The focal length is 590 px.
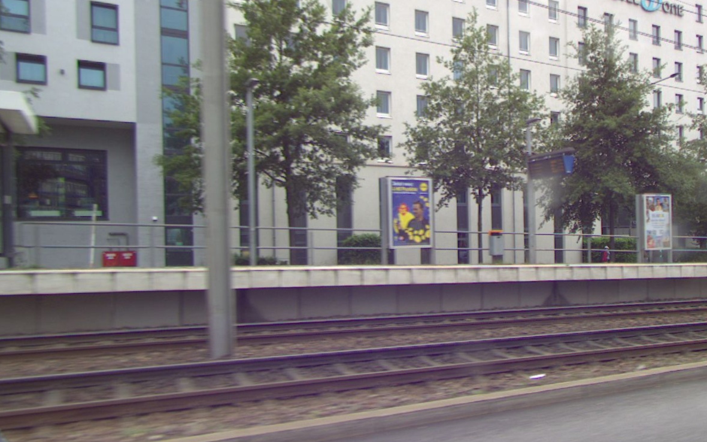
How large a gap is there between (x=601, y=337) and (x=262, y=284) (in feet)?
23.0

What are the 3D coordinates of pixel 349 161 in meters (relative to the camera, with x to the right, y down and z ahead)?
(-0.10, -2.88, 30.00)

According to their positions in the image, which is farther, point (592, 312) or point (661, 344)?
point (592, 312)

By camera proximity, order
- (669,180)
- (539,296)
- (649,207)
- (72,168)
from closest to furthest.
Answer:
(539,296) → (649,207) → (669,180) → (72,168)

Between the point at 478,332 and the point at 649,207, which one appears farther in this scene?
the point at 649,207

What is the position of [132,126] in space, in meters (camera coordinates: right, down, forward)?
(-11.37, -4.72, 32.61)

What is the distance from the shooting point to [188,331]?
10.9m

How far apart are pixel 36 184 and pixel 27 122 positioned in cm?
2147

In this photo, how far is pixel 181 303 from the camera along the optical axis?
12.3 metres

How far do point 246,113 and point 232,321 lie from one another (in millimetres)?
7187

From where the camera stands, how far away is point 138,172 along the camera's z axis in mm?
31427

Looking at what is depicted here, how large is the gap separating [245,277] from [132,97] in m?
22.4

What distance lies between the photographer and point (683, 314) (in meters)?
12.6

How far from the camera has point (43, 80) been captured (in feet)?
98.4

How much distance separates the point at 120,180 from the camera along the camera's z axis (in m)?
33.0

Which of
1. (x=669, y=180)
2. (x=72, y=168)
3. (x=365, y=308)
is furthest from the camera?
(x=72, y=168)

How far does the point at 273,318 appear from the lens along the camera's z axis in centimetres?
1275

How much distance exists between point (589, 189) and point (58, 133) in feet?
91.0

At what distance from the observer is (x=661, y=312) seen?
509 inches

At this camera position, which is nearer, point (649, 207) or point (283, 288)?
point (283, 288)

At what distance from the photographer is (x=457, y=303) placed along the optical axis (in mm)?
14631

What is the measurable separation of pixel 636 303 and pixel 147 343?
12.1 m

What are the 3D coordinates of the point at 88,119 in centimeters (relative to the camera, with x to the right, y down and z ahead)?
(-1305, -486, 3158)
